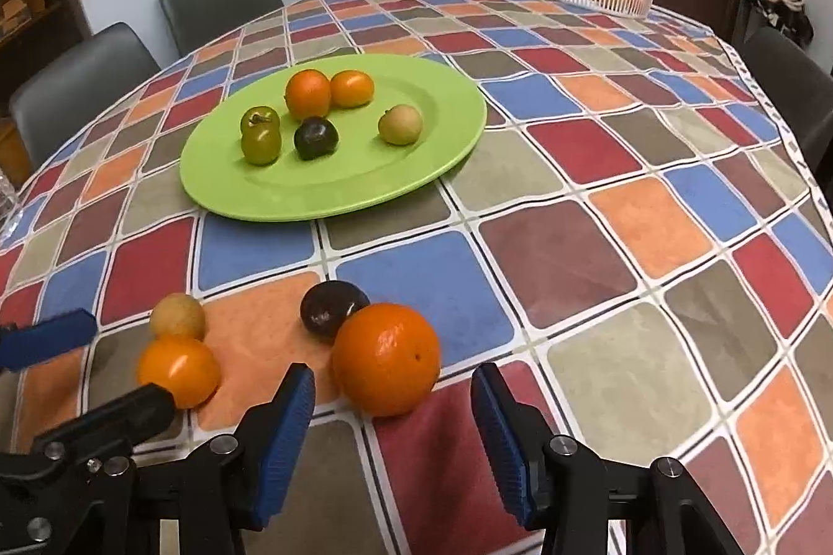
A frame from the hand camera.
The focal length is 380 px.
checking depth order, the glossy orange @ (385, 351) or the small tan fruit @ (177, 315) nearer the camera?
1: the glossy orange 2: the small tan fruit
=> 1
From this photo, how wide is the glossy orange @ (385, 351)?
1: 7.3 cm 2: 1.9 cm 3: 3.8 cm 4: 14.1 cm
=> 3
